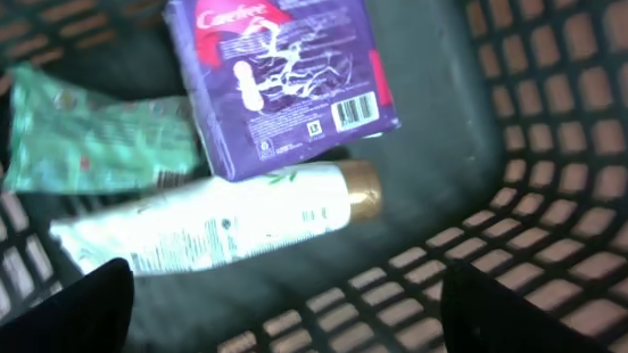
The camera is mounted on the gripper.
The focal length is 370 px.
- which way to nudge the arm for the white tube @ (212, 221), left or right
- left
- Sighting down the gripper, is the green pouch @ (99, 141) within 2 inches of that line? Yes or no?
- no
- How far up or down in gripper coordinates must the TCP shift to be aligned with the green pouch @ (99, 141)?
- down 2.8 centimeters
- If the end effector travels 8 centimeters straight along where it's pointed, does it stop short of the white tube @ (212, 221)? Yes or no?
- yes
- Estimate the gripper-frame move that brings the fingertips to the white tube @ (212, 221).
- left 4.5 centimeters, down 7.8 centimeters and forward 12.8 centimeters
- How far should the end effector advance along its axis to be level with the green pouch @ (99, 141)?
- about 14.4 centimeters
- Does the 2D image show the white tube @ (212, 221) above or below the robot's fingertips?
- above
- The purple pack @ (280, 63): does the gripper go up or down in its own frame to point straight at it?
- up
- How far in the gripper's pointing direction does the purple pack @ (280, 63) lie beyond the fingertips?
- about 15.3 centimeters
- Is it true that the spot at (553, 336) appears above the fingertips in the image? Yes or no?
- no
